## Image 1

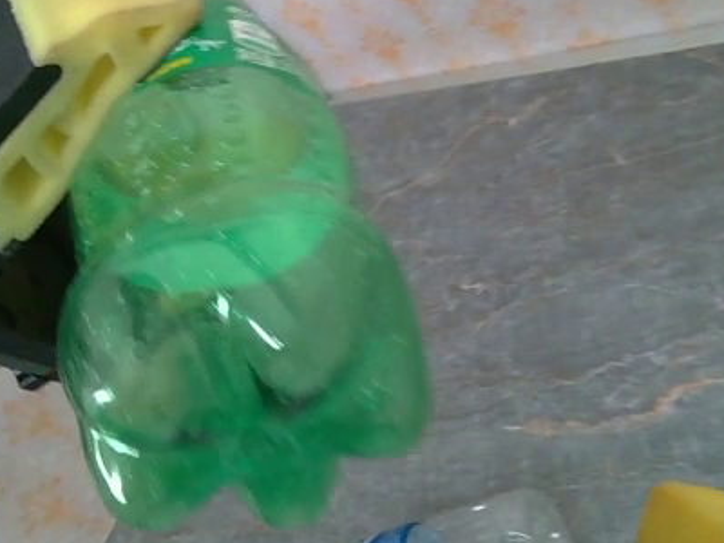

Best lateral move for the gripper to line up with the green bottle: left.
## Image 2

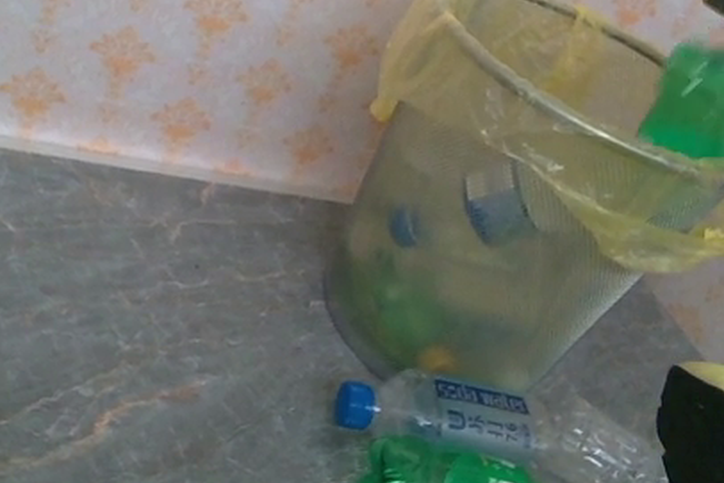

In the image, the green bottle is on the right.
